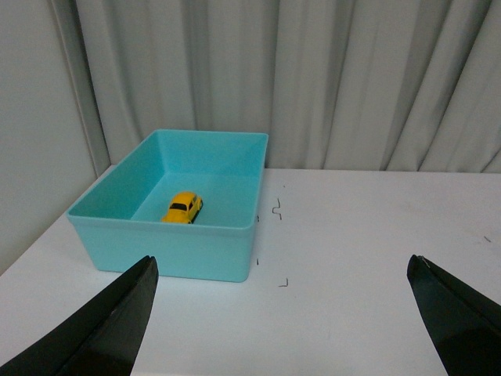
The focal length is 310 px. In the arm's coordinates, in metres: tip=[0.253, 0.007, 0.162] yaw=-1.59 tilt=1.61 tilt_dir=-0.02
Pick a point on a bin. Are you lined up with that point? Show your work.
Bin: pixel (234, 250)
Where the gripper would land if lowered straight down: below the image
Gap right in the image ≈ -0.025 m
Gap up in the image ≈ 0.223 m
Image right, in the arm's axes = (cos(yaw), sin(yaw)) = (cos(-1.59), sin(-1.59)) = (-0.019, -1.000)
Image up, in the arm's axes = (-sin(yaw), cos(yaw)) = (1.000, -0.019)
Move = gap right × image right + gap up × image up = -0.025 × (-0.019, -1.000) + 0.223 × (1.000, -0.019) = (0.223, 0.021) m
Target = tip + move = (0.253, 0.007) + (0.223, 0.021) = (0.476, 0.028) m
Length of the move = √(0.223² + 0.021²) = 0.224 m
Lined up (within 0.02 m)? 0.224 ≥ 0.02, so no
